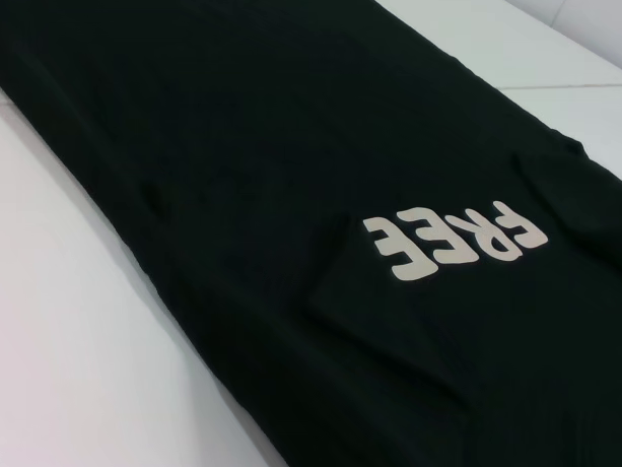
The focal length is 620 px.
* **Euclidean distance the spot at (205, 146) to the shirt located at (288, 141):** 6.4cm
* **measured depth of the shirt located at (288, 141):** 42.7cm
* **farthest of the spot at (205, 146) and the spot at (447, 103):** The spot at (447, 103)
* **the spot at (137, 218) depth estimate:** 30.6cm
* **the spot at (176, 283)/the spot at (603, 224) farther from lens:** The spot at (603, 224)
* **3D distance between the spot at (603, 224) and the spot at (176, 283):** 33.2cm
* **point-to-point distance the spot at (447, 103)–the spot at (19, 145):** 37.6cm
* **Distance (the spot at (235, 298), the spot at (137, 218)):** 7.2cm
